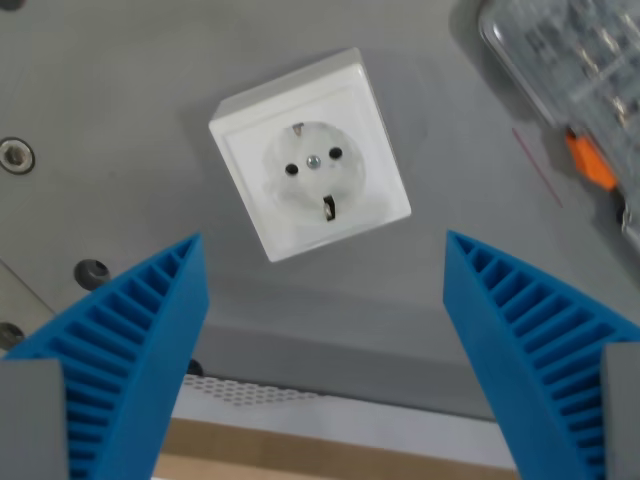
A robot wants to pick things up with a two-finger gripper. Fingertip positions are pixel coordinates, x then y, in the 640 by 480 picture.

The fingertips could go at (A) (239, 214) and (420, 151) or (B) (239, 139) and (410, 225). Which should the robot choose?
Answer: A

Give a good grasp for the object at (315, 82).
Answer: [[226, 186], [409, 117]]

